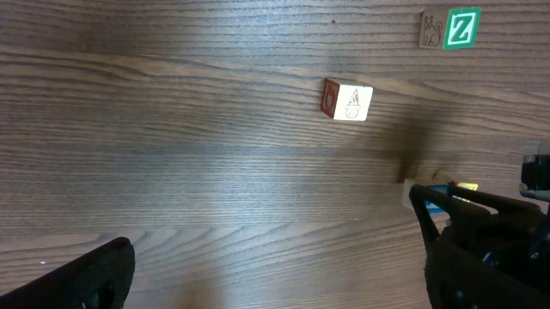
Check whether the end effector's approach axis comes within 4 centimetres of the white block. no
